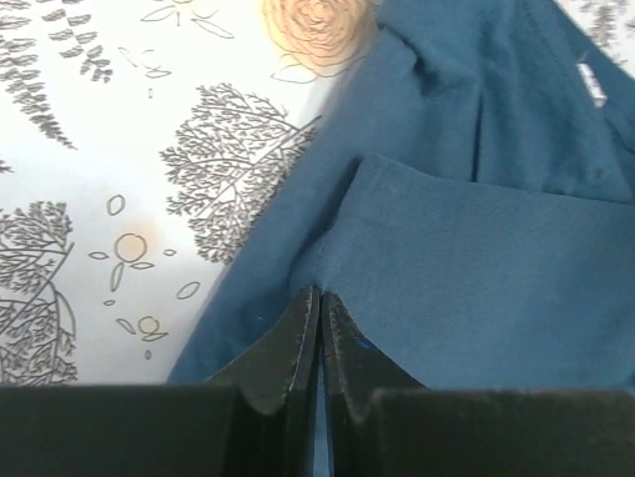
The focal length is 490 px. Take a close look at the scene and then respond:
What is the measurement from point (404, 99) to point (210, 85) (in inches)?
2.49

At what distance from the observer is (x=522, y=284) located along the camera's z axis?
19.0cm

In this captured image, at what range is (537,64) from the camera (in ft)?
0.583

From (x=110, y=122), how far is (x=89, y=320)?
2.38 inches

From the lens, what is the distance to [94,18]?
142 mm

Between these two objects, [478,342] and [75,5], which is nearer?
[75,5]

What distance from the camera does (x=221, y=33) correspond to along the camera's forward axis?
0.154 meters

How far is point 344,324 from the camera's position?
11.2 cm

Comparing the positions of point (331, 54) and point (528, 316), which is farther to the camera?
point (528, 316)

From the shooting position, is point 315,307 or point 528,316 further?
point 528,316

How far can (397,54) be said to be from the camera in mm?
156

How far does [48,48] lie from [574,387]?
23.4cm

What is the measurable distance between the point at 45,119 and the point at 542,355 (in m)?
0.201

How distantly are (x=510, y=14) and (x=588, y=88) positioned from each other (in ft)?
0.147

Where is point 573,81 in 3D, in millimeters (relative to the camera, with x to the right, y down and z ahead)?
(96, -59, 182)

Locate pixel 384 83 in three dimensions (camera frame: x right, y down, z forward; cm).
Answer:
(2.2, -5.0, 15.6)

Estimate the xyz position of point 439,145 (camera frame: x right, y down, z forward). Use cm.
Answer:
(4.3, -3.3, 17.2)

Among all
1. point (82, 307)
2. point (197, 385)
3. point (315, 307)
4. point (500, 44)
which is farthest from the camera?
point (500, 44)

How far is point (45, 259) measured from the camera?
0.475 ft

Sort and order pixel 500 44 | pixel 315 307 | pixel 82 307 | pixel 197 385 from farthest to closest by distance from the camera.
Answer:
pixel 500 44 > pixel 82 307 > pixel 315 307 > pixel 197 385

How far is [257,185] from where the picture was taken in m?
0.164

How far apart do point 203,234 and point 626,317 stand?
18.6 centimetres

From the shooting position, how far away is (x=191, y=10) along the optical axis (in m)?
0.150
